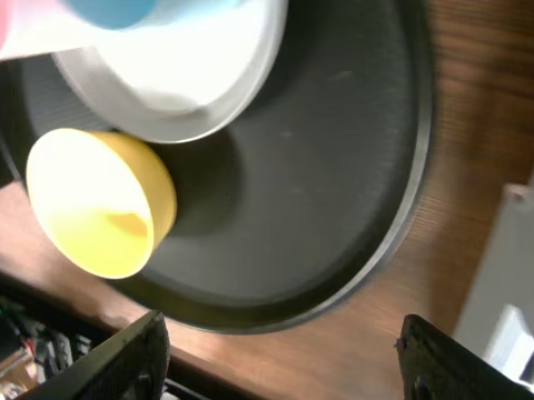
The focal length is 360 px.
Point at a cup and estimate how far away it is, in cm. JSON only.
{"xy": [100, 185], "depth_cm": 31.8}
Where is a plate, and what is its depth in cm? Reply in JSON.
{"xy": [169, 81], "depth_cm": 25.9}
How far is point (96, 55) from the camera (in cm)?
27.0
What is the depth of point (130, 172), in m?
0.25
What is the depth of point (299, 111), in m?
0.23
